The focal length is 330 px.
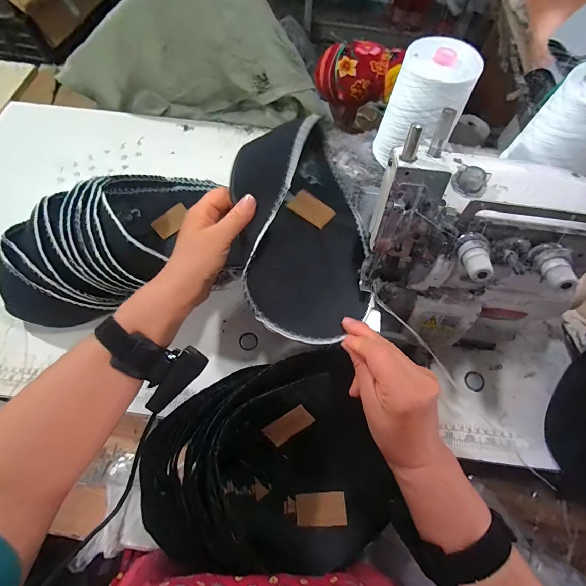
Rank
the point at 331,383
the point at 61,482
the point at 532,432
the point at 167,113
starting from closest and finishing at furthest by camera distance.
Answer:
the point at 61,482 < the point at 331,383 < the point at 532,432 < the point at 167,113

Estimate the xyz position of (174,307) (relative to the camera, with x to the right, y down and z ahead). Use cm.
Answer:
(-11.5, 1.4, 31.4)

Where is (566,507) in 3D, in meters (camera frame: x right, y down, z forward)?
(0.344, 0.270, 0.410)

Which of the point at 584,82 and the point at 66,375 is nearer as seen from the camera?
the point at 66,375

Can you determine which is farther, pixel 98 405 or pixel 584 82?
pixel 584 82

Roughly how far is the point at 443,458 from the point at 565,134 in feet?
1.54

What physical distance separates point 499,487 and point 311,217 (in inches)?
16.35

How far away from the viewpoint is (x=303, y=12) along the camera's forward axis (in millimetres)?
1532

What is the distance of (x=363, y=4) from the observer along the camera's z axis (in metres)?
2.00

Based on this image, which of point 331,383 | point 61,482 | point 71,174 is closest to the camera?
point 61,482

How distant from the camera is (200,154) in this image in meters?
0.60

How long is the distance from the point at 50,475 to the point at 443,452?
33.8cm

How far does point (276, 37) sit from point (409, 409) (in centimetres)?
59.3

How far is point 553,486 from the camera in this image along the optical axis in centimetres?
41.9

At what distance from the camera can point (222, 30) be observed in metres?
0.51

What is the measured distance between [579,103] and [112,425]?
666mm

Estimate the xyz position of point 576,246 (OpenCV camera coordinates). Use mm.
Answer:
(247, -41, 284)

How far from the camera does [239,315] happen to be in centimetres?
46.2

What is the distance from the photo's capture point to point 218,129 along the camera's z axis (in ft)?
2.04

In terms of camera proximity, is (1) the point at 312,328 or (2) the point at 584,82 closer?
(1) the point at 312,328

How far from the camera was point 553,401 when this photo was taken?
16.42 inches

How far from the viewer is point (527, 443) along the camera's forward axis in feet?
1.31

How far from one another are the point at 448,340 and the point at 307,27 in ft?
5.97
